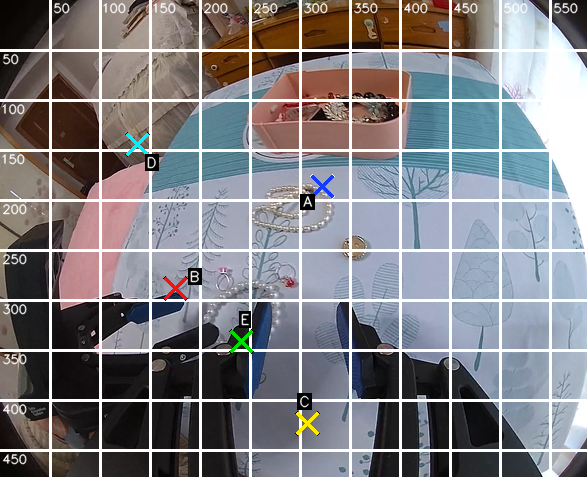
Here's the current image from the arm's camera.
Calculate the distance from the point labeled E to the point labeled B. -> about 19.1 centimetres
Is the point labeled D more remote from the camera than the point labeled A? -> yes
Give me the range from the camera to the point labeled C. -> about 13.8 centimetres
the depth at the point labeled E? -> about 8.6 centimetres
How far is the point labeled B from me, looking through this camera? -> about 23.1 centimetres
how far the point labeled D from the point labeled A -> about 193.9 centimetres
